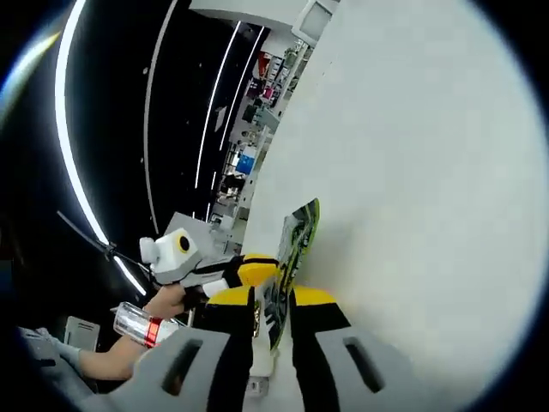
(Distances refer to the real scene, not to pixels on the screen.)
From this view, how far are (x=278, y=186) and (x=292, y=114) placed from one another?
31.6 cm

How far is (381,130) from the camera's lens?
0.113m

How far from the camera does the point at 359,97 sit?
15.3 cm

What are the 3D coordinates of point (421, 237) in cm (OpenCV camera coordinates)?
(7.0, 1.5, 6.3)

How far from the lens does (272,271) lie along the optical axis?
19.9 centimetres

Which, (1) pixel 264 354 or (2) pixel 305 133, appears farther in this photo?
(2) pixel 305 133

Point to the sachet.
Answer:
(296,245)

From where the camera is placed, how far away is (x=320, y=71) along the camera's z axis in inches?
14.60

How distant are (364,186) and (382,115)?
0.205 feet

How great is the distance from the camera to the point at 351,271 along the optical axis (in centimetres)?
10.4

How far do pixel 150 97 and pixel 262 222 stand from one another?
2.880 metres

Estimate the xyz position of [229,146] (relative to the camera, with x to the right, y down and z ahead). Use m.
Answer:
(-1.390, -1.907, 5.505)

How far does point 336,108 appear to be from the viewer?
211mm

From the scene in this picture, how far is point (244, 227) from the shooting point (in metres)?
3.763

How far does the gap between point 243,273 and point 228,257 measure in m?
0.073

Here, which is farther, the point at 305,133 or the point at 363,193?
the point at 305,133

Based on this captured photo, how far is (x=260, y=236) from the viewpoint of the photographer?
0.458m

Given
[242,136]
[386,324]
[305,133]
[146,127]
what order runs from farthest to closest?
[242,136] → [146,127] → [305,133] → [386,324]
